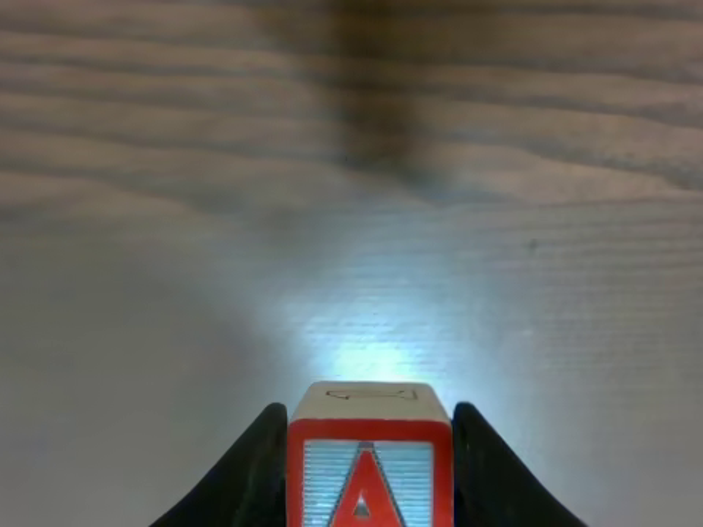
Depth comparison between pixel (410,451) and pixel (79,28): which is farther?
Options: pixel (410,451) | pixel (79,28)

pixel (79,28)

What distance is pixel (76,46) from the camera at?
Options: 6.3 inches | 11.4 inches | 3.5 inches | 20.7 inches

6.3 inches

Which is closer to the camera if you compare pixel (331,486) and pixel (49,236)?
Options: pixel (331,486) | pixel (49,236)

pixel (331,486)

